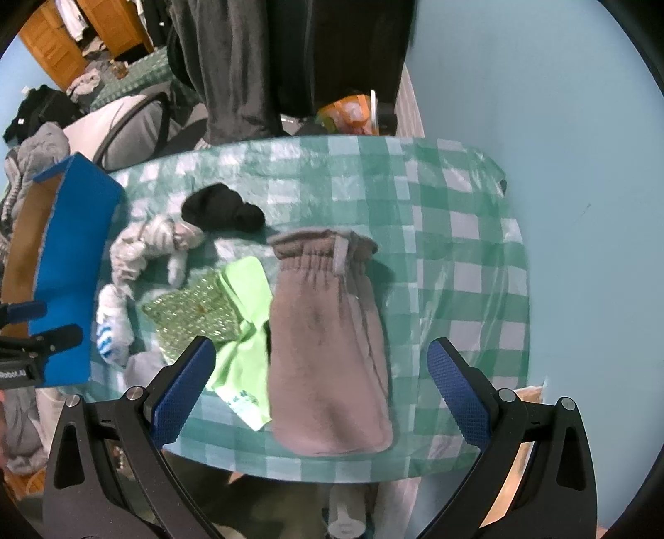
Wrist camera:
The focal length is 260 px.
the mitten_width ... 0.095 m
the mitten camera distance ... 0.195 m
